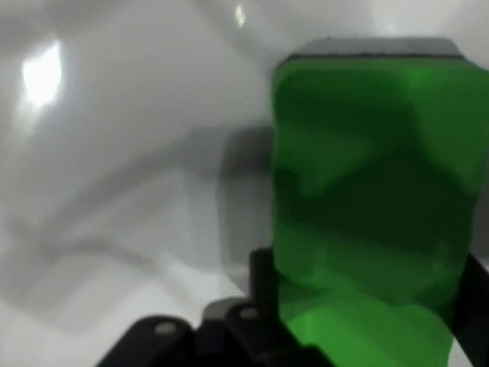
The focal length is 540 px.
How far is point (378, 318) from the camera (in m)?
0.154
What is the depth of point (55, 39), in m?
0.143
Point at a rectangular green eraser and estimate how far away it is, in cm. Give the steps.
Position in the image: (385, 179)
Endpoints: (274, 219), (473, 221)
Apparent span = sqrt((473 - 274)**2 + (221 - 219)**2) = 199 px
Physical span ~ 5.3 cm
Depth = focal length * physical span / apparent span = 540 * 5.3 / 199 = 14.4 cm
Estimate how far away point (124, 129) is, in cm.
15.4
